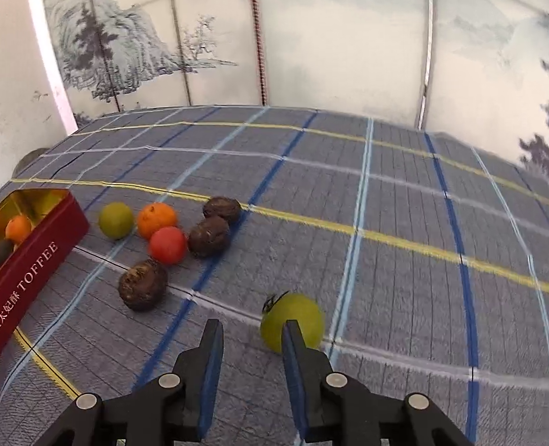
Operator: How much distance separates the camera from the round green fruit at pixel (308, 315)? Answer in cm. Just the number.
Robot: 13.6
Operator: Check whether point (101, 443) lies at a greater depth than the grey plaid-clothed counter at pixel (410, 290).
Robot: No
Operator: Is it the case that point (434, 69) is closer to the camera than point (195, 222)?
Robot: No
